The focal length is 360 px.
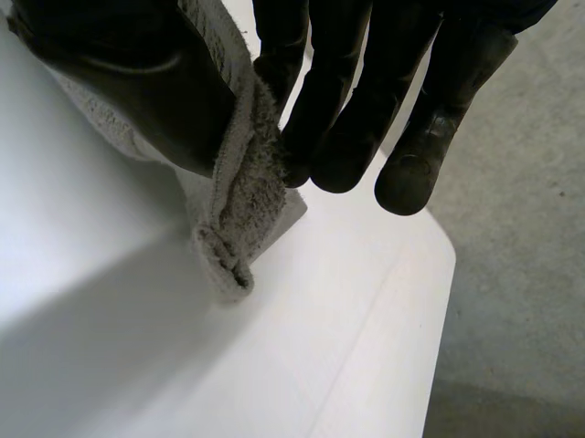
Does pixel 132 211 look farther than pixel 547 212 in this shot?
No

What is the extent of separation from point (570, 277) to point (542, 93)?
0.35m

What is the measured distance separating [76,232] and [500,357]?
2.925 feet

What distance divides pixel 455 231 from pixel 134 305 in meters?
0.67

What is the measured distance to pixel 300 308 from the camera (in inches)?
14.43

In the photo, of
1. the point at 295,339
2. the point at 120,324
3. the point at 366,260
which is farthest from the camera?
the point at 366,260

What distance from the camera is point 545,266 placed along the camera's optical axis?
2.267 feet

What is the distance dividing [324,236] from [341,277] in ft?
0.18

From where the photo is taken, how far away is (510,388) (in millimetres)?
824

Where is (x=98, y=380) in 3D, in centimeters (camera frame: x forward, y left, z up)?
(22.9, 12.3, -10.6)

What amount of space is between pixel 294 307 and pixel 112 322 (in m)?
0.17

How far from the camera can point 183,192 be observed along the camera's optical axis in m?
0.34

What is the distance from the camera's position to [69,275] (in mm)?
243

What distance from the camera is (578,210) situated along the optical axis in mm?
630

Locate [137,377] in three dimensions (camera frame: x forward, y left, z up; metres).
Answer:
(0.245, 0.104, -0.111)

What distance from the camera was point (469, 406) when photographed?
902 mm

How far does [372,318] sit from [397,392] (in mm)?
88

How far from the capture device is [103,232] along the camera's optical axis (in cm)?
27.0

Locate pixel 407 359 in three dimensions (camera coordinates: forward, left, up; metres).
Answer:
(0.456, -0.150, -0.183)

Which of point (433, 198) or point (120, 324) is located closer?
point (120, 324)

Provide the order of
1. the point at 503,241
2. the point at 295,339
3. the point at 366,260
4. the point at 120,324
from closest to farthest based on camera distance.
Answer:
1. the point at 120,324
2. the point at 295,339
3. the point at 366,260
4. the point at 503,241

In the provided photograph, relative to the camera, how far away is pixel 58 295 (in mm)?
234

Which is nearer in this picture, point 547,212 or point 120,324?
point 120,324
